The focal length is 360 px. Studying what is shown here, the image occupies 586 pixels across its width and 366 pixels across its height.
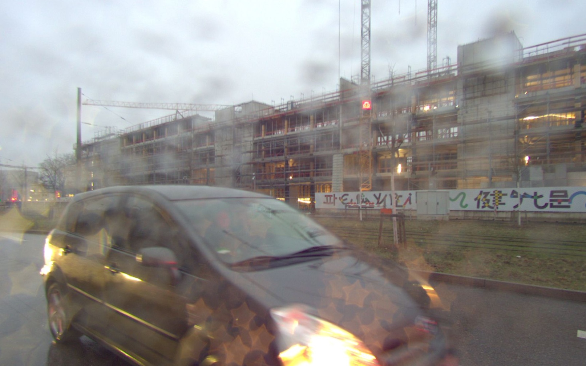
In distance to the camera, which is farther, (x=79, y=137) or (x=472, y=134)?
(x=472, y=134)

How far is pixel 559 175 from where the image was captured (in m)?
31.4

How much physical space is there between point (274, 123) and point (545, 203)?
4395 cm

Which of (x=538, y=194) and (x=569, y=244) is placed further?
(x=538, y=194)

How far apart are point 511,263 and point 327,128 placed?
4808 cm

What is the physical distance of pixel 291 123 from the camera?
217 ft

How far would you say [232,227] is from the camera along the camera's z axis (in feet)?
13.0

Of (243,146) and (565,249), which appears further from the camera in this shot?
(243,146)

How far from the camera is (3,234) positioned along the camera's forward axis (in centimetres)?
1557

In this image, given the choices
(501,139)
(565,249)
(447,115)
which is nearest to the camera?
(565,249)

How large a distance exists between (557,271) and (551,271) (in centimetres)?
21

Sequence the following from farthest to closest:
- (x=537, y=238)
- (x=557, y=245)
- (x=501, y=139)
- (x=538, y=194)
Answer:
(x=501, y=139) → (x=538, y=194) → (x=537, y=238) → (x=557, y=245)

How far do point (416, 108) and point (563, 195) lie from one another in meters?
27.4

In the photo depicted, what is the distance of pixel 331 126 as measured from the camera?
58.0 m

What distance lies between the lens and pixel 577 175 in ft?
101

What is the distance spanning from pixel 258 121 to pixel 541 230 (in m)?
50.9

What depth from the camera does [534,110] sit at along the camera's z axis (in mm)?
43390

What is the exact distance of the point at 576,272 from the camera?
6867mm

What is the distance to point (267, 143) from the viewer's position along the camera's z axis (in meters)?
64.2

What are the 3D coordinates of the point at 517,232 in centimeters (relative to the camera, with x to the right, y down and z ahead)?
(1085, 237, 1797)

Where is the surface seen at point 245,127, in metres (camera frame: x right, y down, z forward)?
(-8.91, -10.03, 67.23)

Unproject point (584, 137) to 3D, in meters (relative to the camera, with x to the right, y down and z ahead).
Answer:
(29.73, -4.53, 38.40)

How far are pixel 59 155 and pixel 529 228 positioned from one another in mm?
34151
